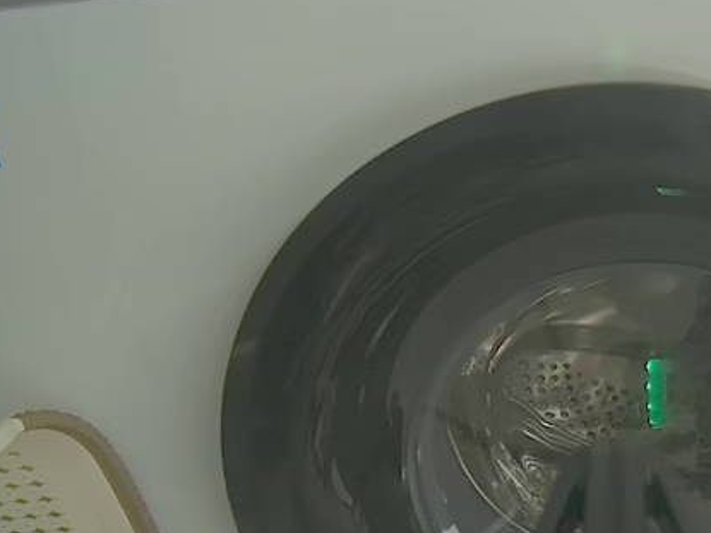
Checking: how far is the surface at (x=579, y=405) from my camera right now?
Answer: 0.526 m
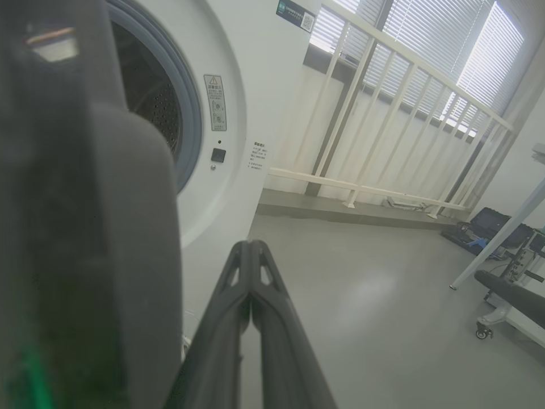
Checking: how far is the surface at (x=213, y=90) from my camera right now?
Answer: 0.429 m
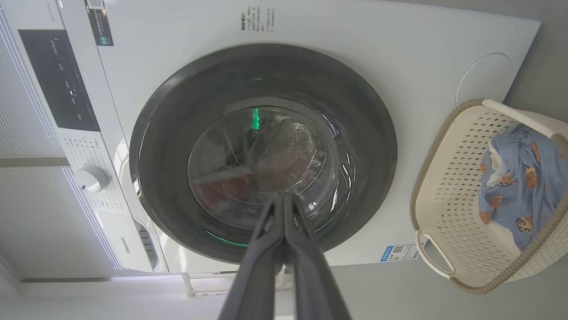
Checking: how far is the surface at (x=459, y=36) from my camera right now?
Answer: 0.407 m
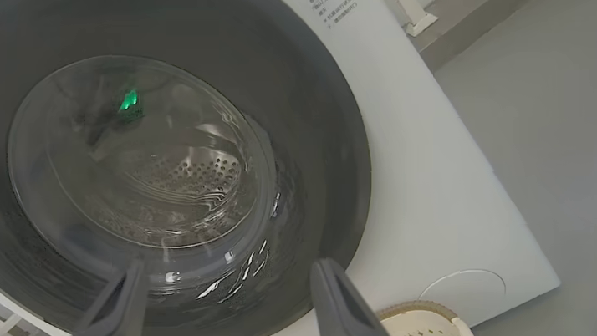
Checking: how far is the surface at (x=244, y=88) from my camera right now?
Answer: 0.395 m
